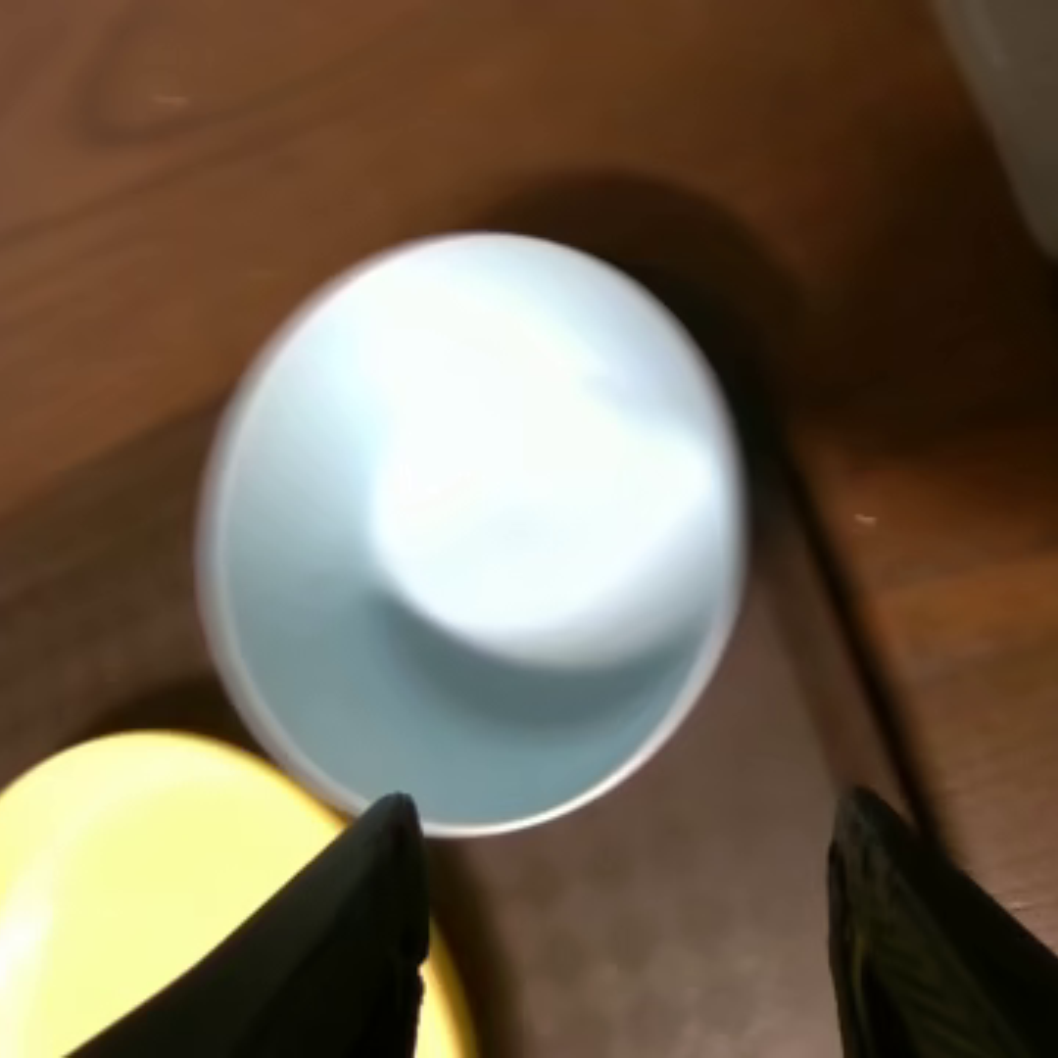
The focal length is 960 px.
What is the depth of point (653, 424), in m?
0.225
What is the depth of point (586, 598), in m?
0.227
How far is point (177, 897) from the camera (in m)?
0.260
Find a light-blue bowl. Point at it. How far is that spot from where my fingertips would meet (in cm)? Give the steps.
Where the fingertips would meet: pixel (606, 875), depth ~ 9.5 cm
Light-blue bowl: pixel (386, 709), depth ~ 22.4 cm
Ahead = object depth - fingertip depth = 22.4 - 9.5 = 12.9 cm
Right of the fingertips ~ -5.2 cm
Down from the fingertips ~ 0.9 cm
Distance = sqrt(ahead**2 + right**2 + down**2) = sqrt(12.9**2 + (-5.2)**2 + 0.9**2) = 13.9 cm
